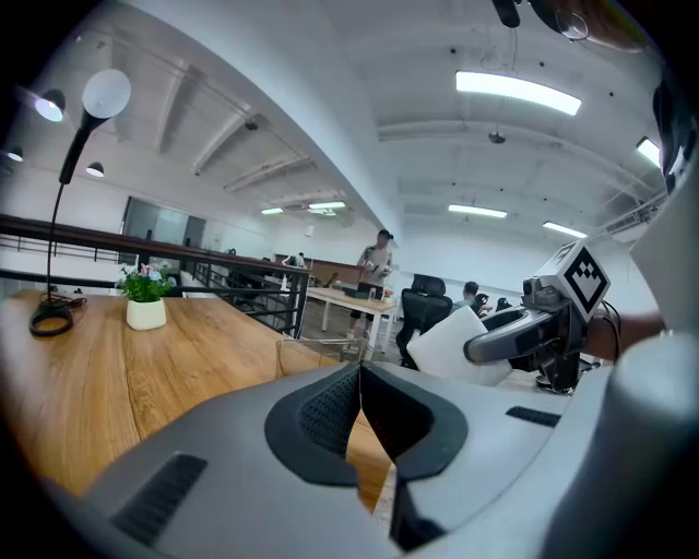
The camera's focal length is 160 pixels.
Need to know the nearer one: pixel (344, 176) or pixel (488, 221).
Pixel (344, 176)
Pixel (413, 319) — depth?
1.6 metres
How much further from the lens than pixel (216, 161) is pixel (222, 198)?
1.4 metres
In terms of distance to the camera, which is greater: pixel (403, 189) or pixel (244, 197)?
Pixel (244, 197)
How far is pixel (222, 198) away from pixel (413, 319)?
7.1 metres
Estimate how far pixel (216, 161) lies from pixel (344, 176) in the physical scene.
4.7 metres
